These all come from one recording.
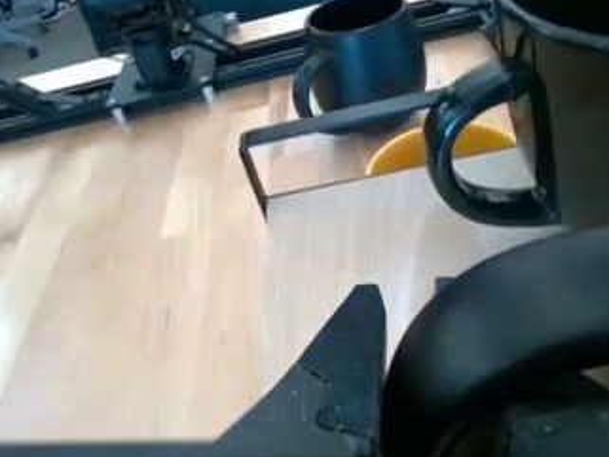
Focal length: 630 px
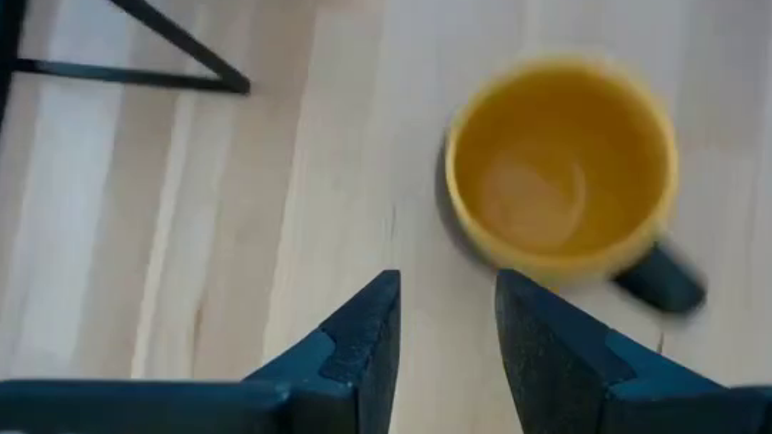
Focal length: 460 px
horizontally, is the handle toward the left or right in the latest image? right
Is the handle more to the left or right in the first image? right
